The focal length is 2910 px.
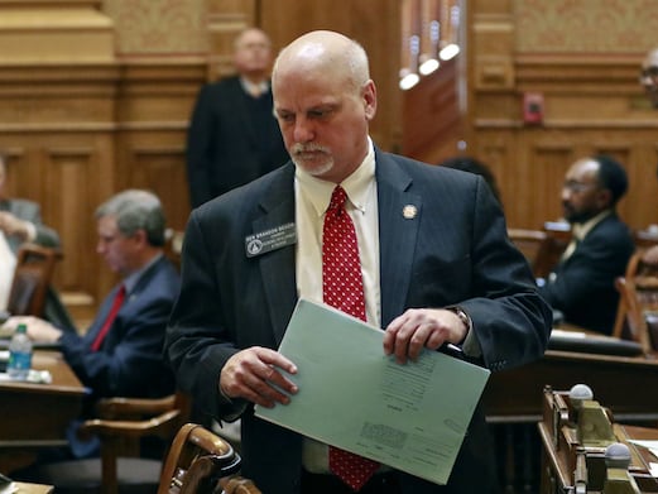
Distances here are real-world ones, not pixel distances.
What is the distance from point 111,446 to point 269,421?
3858mm

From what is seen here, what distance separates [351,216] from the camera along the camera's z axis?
5.56 metres

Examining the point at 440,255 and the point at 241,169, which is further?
the point at 241,169

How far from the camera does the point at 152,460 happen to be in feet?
33.1

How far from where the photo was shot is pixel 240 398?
5.35m

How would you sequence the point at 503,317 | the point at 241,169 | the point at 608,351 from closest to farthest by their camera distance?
the point at 503,317, the point at 608,351, the point at 241,169

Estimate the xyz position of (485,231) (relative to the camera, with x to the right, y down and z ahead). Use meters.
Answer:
(0.30, -0.03, 5.55)

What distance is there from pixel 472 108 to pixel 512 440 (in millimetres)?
7824

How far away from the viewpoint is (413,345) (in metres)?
5.02

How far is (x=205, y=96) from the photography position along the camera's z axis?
53.9 feet

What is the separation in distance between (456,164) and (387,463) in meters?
6.91

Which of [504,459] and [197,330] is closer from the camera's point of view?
[197,330]

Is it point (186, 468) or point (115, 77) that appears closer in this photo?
point (186, 468)

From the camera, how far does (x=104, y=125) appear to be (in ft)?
54.8

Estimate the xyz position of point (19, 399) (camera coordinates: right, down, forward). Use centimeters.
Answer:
(-93, 46, 870)

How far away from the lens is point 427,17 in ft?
77.1

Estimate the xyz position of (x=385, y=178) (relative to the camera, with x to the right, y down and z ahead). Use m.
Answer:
(0.11, -0.13, 5.59)

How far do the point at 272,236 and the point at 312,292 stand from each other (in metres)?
0.15

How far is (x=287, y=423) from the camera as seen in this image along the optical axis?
17.2ft

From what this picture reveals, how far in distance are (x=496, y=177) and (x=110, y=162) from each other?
2.36 m

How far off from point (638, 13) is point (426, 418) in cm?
1260

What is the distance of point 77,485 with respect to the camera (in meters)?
9.40

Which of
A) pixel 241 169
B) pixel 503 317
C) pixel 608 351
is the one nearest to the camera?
pixel 503 317
